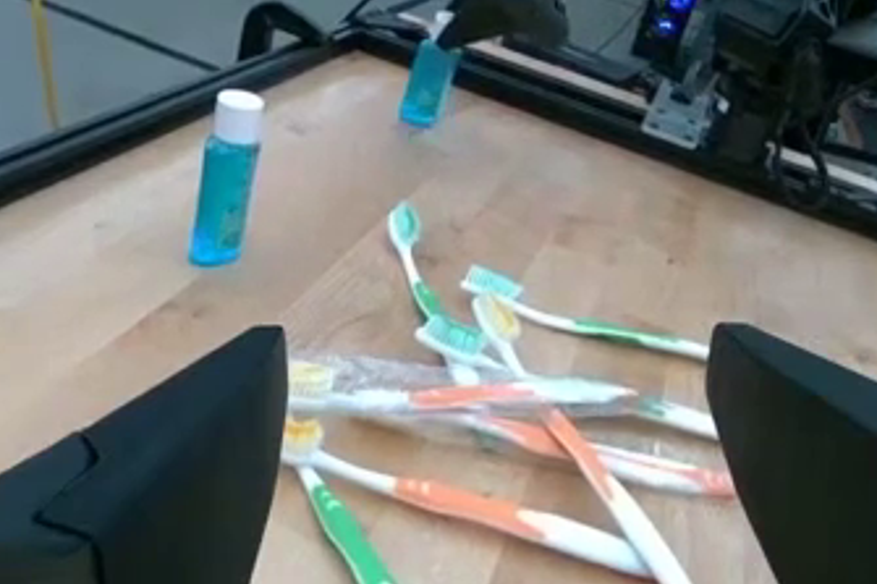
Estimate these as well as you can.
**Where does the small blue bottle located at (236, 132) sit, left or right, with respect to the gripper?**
Going by the photo, left.

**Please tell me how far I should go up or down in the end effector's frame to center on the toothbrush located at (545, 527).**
The up/down offset of the toothbrush located at (545, 527) from the tool axis, in the tool frame, is 0.174 m down.

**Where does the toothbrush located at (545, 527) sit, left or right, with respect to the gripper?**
Going by the photo, right.

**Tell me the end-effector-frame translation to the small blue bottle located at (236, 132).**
Shift 0.098 m to the left, 0.052 m down and 0.305 m forward.

